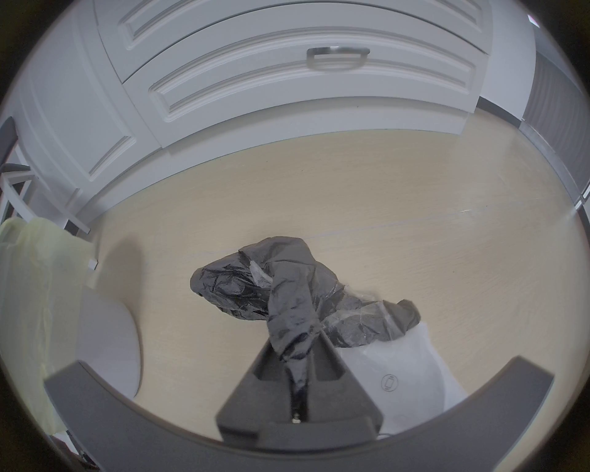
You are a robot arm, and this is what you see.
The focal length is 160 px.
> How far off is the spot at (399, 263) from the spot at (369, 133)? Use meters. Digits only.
0.303
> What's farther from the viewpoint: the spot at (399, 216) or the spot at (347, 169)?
spot at (347, 169)
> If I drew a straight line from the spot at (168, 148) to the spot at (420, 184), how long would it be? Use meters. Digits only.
0.528
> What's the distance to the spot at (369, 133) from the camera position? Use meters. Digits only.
0.303
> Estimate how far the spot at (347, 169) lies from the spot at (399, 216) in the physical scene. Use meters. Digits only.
0.118
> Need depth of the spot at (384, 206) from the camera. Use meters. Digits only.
0.203
